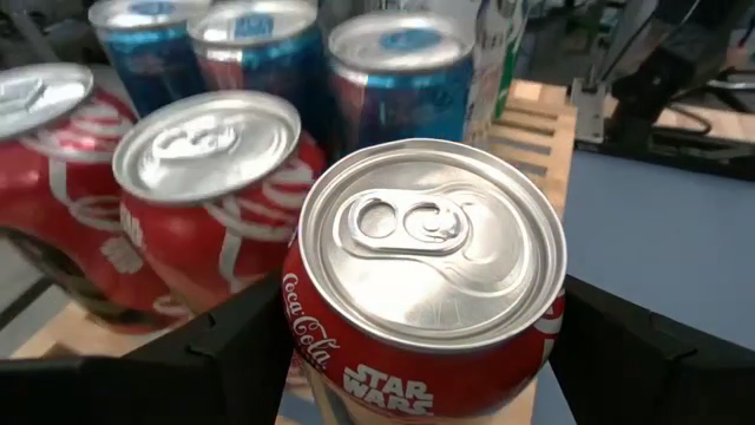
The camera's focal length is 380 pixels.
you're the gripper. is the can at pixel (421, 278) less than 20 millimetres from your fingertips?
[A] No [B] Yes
A

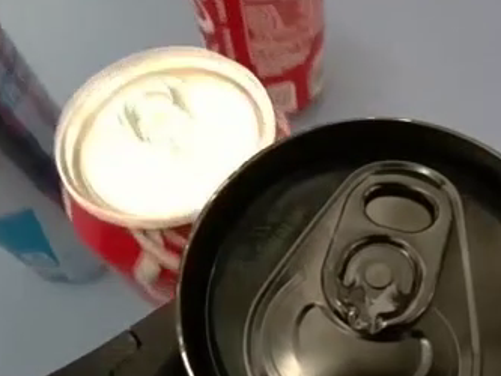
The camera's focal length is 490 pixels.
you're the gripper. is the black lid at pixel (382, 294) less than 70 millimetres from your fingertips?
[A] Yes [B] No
A

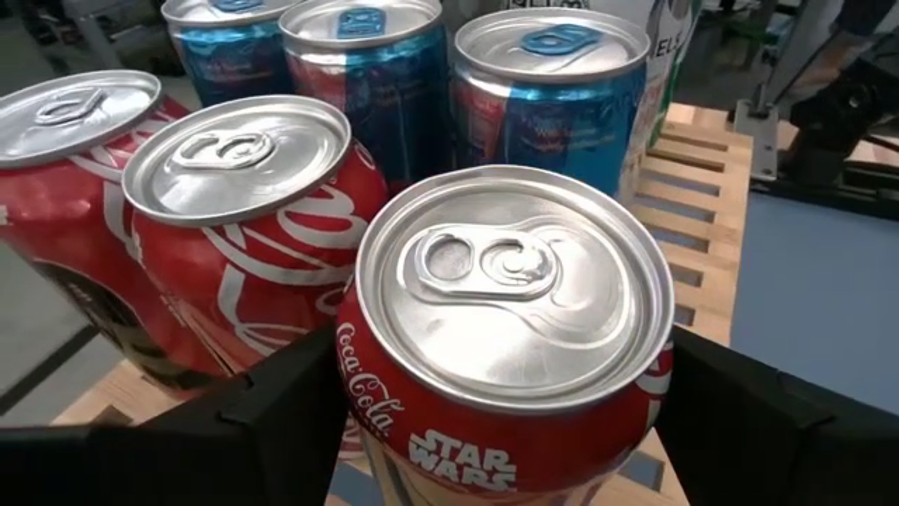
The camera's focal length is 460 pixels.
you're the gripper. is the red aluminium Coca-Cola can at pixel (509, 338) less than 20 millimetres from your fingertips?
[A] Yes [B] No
B

